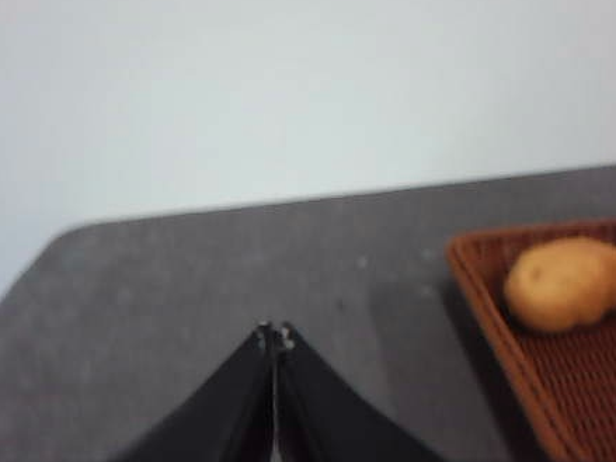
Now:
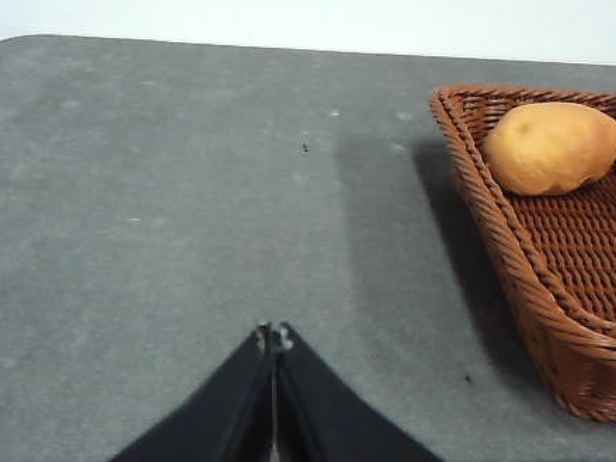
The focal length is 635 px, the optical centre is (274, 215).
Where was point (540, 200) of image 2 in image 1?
[570, 335]
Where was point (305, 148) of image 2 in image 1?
[340, 305]
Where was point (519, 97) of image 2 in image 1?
[530, 237]
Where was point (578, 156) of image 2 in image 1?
[592, 292]
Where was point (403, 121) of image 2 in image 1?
[428, 260]
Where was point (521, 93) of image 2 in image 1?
[530, 234]
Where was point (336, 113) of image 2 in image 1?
[364, 262]
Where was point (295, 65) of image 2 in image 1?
[321, 216]
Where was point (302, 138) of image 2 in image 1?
[336, 295]
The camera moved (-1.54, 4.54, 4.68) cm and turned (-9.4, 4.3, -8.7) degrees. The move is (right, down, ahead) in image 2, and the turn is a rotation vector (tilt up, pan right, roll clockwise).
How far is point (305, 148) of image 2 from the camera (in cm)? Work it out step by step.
In image 1: (340, 305)
Lens distortion: small
With the camera's turn undone = (340, 305) rotated by (9.4, -4.3, 8.7) degrees = (285, 206)
Parallax in y = 206 − 148 = 58 px
Pixels from centre = 206 − 215 = -9 px
Depth = (focal length × move down − pixels from centre × move ahead) / parallax = (635 × 4.54 − (-9) × 4.68) / 58 = (2882.9 − (-42.12)) / 58 = 2925.02 / 58 = 50.4 cm
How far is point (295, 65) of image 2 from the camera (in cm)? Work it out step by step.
In image 1: (321, 216)
Lens distortion: small
With the camera's turn undone = (321, 216) rotated by (9.4, -4.3, 8.7) degrees = (281, 115)
Parallax in y = 115 − 65 = 50 px
Pixels from centre = 115 − 215 = -100 px
Depth = (focal length × move down − pixels from centre × move ahead) / parallax = (635 × 4.54 − (-100) × 4.68) / 50 = (2882.9 − (-468)) / 50 = 3350.9 / 50 = 67.0 cm
